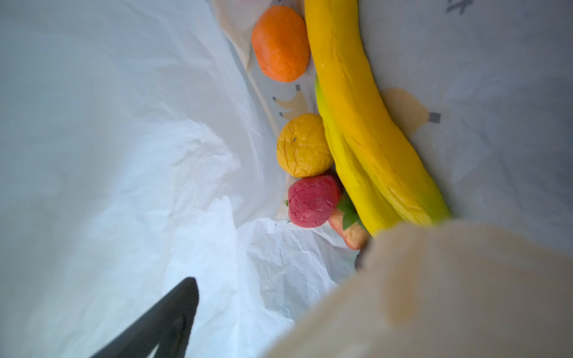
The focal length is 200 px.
> Quick check: is the hand left or right of the yellow toy banana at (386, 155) in the frame?
1) left 2) right
1
> Would moving right or moving left take the gripper toward the orange fruit at (305, 159)?
1) left 2) right
2
> hey, quick one: if someone slid the yellow toy banana over to the orange fruit at (305, 159), would it be getting closer to the camera or farther from it?
1) closer 2) farther
2
> Approaching the yellow toy banana: gripper down or up in the image?
1) up 2) down
1
